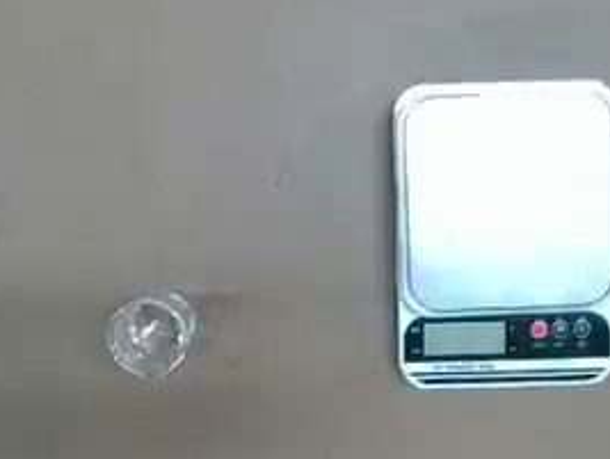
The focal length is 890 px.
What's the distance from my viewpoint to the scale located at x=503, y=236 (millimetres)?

roughly 572 millimetres

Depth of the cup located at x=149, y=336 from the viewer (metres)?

roughly 0.617 metres

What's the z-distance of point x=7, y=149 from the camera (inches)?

roughly 24.0 inches

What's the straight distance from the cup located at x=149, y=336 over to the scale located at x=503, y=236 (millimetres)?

roughly 251 millimetres

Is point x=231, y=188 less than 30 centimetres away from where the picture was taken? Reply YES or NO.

NO

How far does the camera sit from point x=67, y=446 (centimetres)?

roughly 62.4 centimetres

